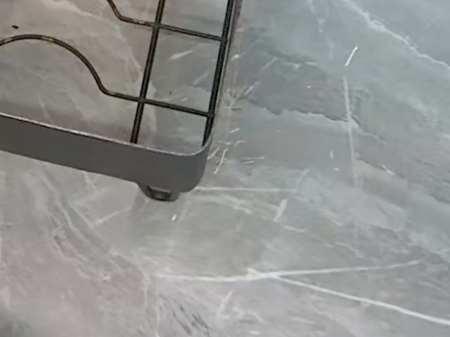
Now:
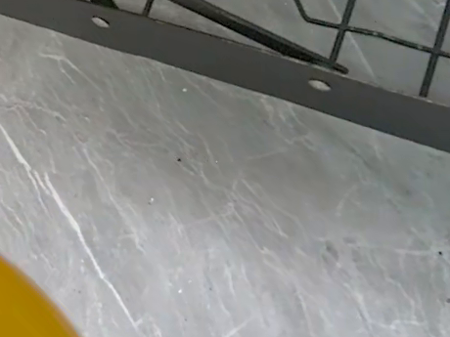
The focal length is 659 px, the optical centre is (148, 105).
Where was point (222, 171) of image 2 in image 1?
out of view
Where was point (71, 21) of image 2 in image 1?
out of view
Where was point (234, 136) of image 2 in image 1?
out of view
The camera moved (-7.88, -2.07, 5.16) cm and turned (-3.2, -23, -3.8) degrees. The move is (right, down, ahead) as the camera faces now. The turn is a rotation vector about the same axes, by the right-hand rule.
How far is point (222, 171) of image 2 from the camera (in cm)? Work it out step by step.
Same point in image 1: out of view, so can't triangulate
Estimated depth ≈ 30.4 cm
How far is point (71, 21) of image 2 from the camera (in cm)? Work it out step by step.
Same point in image 1: out of view, so can't triangulate
Estimated depth ≈ 30.5 cm
